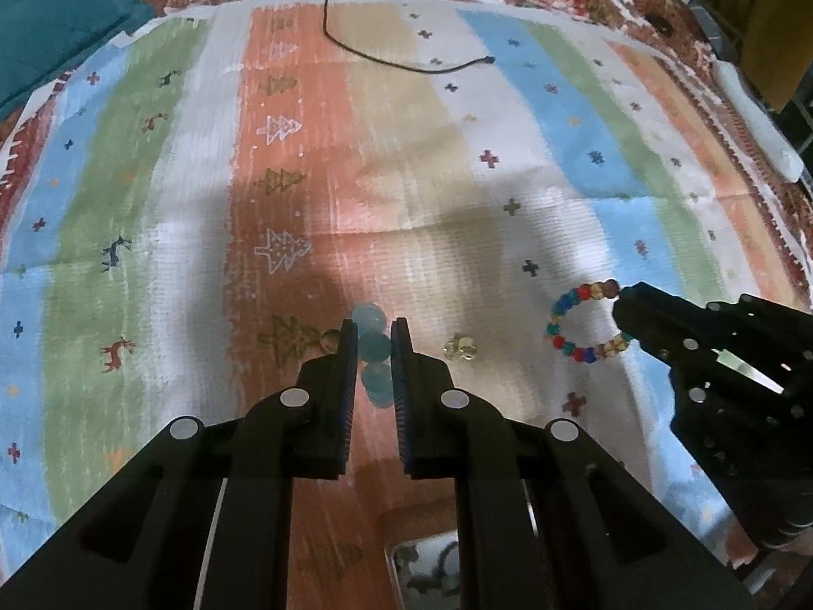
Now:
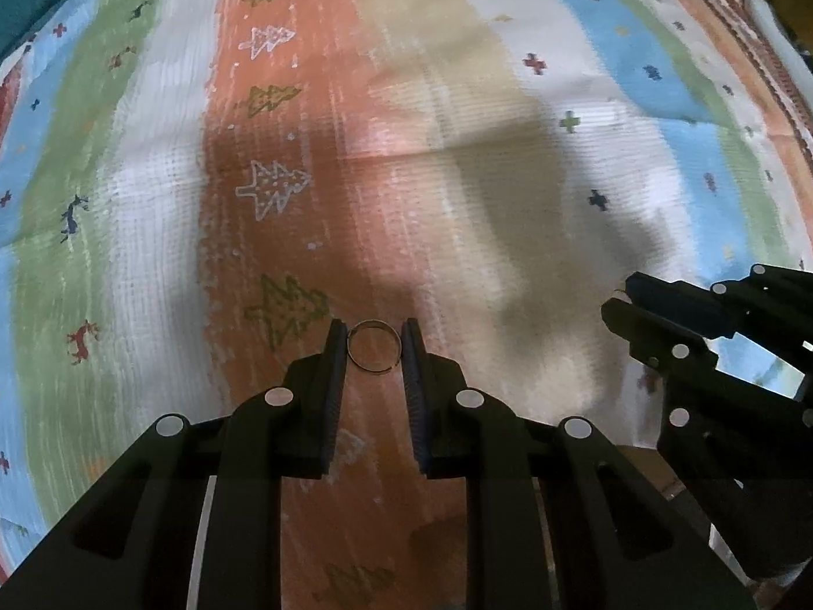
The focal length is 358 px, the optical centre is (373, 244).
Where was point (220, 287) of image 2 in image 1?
[240, 320]
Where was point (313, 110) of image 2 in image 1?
[314, 194]
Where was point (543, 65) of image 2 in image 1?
[496, 159]
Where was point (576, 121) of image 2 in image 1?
[518, 206]
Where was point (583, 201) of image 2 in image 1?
[518, 269]
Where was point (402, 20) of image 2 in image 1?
[387, 120]
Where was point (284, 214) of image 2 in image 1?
[290, 271]
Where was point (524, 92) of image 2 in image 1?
[477, 184]
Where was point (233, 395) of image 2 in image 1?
[247, 399]
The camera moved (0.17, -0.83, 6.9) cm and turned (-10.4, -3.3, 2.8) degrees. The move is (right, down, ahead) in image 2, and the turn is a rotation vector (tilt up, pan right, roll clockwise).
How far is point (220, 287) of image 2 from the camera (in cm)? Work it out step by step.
Match in image 1: (240, 320)
Lens distortion: too large to triangulate
Depth by eye ≈ 16.5 cm
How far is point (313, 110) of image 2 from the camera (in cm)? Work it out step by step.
Match in image 1: (314, 194)
Lens distortion: too large to triangulate
Depth by eye ≈ 20.0 cm
